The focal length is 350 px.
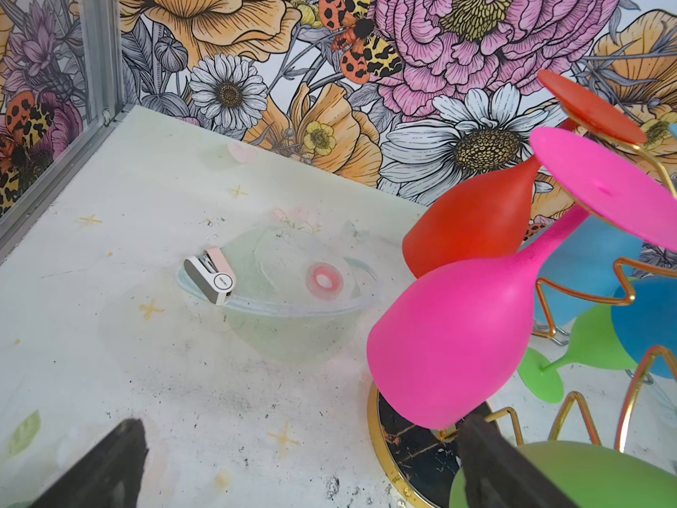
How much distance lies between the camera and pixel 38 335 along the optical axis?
0.973ft

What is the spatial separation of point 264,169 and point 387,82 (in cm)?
23.2

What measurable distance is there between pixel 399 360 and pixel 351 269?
11.08 inches

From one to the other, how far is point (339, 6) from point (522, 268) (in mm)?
441

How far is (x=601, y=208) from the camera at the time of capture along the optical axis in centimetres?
14.1

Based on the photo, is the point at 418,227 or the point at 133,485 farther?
the point at 418,227

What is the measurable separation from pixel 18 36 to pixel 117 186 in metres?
0.175

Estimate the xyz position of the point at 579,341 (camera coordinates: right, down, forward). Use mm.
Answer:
(290, 98, 460)

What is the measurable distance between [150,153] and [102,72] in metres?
0.155

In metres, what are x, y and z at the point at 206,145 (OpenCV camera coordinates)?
(-0.219, -0.168, 0.546)

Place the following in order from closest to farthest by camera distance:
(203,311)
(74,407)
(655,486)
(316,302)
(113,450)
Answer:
1. (113,450)
2. (655,486)
3. (74,407)
4. (203,311)
5. (316,302)

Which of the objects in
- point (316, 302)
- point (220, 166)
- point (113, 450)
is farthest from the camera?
point (220, 166)

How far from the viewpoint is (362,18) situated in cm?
48.5

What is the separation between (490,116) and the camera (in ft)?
1.924

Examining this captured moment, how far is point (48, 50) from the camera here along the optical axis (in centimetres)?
38.9

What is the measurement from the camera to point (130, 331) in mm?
333

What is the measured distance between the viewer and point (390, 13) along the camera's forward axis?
48.2cm

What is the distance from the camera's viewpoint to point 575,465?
173 mm

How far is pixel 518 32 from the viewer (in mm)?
503

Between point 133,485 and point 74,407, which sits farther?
point 74,407

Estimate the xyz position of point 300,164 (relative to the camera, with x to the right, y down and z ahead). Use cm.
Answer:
(-7.0, -15.0, 61.1)

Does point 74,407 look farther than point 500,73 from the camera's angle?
No

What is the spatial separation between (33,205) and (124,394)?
0.275 meters
